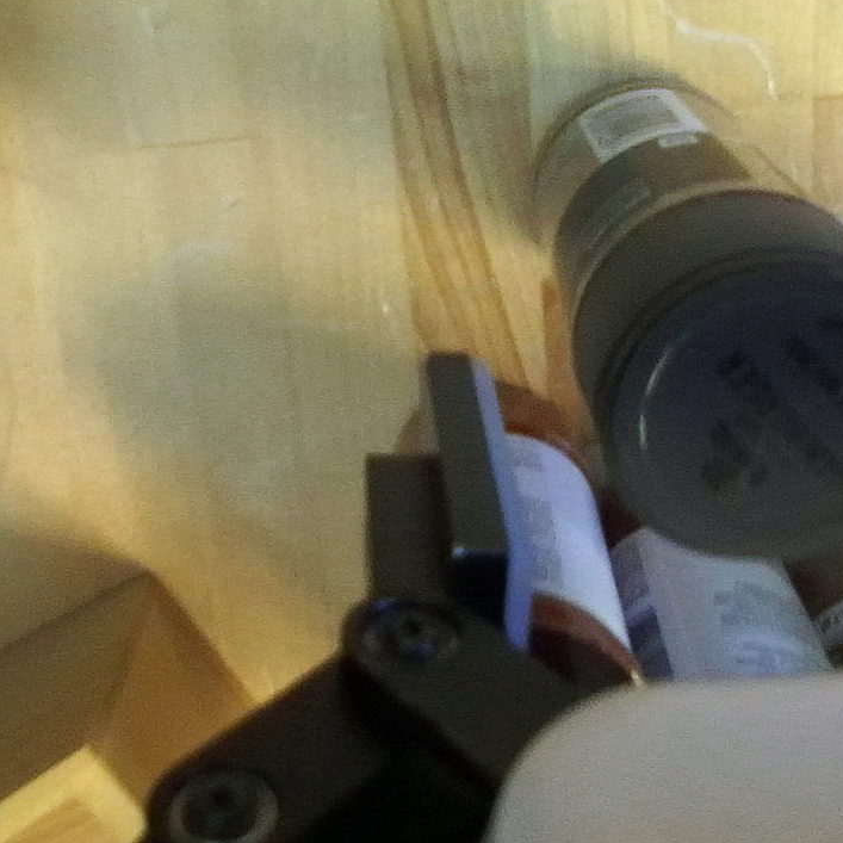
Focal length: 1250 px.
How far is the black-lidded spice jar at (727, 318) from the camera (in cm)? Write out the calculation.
True size ≈ 4.1 cm
Opposite edges: (603, 450), (829, 212)
Size in the image = √((829 - 603)² + (450 - 212)²) = 328 px
Depth = focal length × true size / size in the image = 1250 × 4.1 / 328 = 15.6 cm
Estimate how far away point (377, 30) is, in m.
0.25
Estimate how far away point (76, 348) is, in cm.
28.4
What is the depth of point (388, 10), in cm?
25.2
